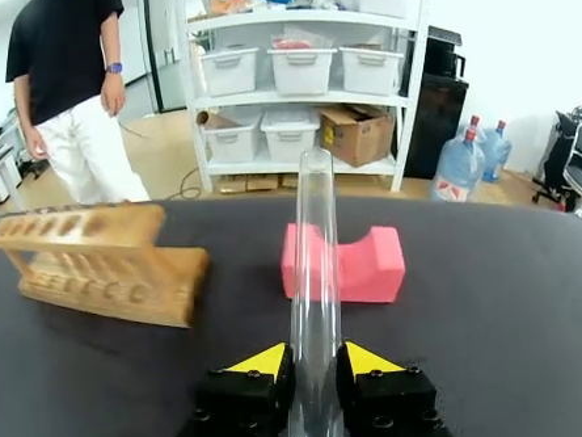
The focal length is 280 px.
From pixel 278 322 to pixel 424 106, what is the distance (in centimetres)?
158.4

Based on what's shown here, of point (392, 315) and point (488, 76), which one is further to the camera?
point (488, 76)

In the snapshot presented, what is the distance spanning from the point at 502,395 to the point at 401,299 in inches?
4.41

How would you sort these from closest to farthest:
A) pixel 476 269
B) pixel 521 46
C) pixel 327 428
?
pixel 327 428, pixel 476 269, pixel 521 46

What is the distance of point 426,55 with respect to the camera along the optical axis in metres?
1.315

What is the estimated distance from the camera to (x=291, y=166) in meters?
1.515

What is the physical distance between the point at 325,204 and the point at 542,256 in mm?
276

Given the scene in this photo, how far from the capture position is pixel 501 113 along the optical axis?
5.064 feet

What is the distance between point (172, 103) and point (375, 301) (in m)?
3.701

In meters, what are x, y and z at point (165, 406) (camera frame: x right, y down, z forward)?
(-0.086, 0.118, 0.136)

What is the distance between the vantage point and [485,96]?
150.0cm

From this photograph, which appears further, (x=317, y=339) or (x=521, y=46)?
(x=521, y=46)

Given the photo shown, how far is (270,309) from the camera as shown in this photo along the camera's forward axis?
0.634 feet

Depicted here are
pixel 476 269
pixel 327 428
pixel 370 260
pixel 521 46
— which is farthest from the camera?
pixel 521 46

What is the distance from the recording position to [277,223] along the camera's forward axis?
10.31 inches

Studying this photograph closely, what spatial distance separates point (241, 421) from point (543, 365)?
23.0 cm

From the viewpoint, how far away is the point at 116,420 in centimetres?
12.3

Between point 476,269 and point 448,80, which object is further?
point 448,80

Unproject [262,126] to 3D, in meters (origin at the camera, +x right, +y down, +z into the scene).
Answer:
(-0.156, -0.487, 1.413)

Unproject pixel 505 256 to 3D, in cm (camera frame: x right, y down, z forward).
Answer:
(21.6, 3.4, 21.8)

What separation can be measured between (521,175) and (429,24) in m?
1.543

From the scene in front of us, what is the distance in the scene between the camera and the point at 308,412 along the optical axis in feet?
0.284

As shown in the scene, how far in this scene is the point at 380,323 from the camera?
0.587 ft
